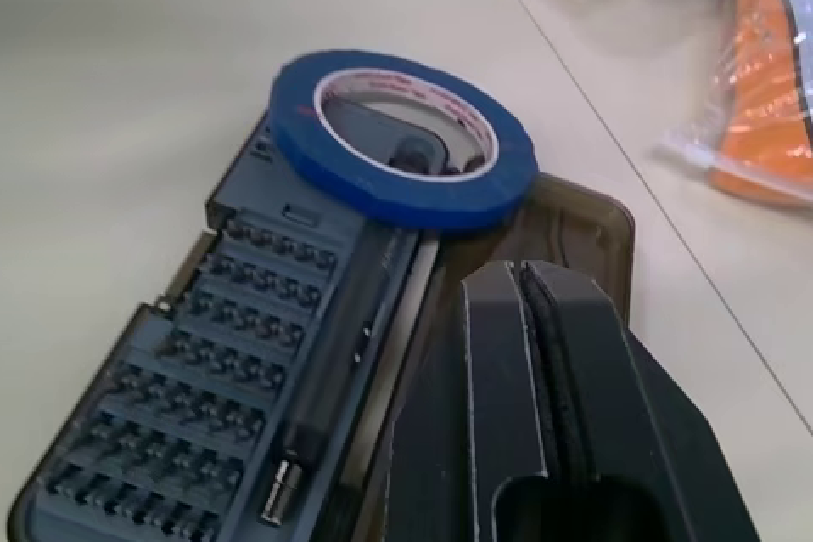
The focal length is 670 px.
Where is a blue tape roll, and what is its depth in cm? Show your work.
Pixel: (472, 201)
Edge pixels: (270, 99), (528, 185)
Apparent size = √((528 - 270)² + (185 - 99)²) = 272 px
Real size ≈ 10.9 cm
Depth = focal length × real size / apparent size = 670 × 10.9 / 272 = 26.8 cm
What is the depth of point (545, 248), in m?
0.280
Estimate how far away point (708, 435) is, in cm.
6.3
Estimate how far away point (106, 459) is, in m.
0.185
